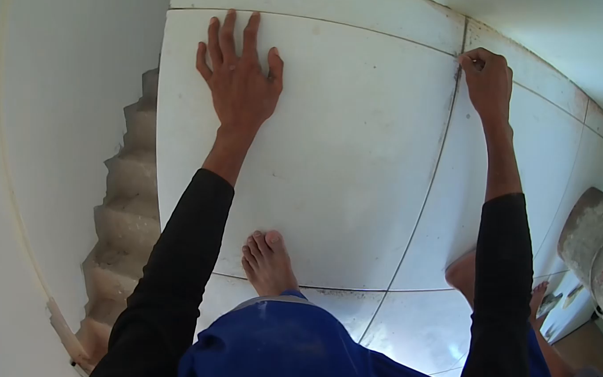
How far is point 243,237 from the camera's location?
0.50 m

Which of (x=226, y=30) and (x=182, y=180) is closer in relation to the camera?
(x=226, y=30)

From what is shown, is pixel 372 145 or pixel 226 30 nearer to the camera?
pixel 226 30

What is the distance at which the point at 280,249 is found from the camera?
48.9 cm

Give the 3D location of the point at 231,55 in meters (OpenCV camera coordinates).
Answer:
(-0.097, -0.183, 0.338)

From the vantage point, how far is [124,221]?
1336 mm

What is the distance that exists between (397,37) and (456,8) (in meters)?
0.13

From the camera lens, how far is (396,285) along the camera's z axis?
56.6 cm

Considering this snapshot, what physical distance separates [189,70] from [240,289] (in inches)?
17.23

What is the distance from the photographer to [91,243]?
1150mm

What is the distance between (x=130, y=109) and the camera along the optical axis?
1.41m

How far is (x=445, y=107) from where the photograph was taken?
403mm

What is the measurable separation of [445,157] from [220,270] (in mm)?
489

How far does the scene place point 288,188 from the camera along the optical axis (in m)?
0.46

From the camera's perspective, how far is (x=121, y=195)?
1.34m

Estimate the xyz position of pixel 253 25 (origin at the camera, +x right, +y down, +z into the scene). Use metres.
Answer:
(-0.067, -0.228, 0.330)

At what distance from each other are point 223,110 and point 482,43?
1.512 feet

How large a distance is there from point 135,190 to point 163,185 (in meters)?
1.20

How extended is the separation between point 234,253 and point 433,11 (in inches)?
22.39

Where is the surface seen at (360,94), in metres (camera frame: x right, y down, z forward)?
(0.092, -0.143, 0.394)
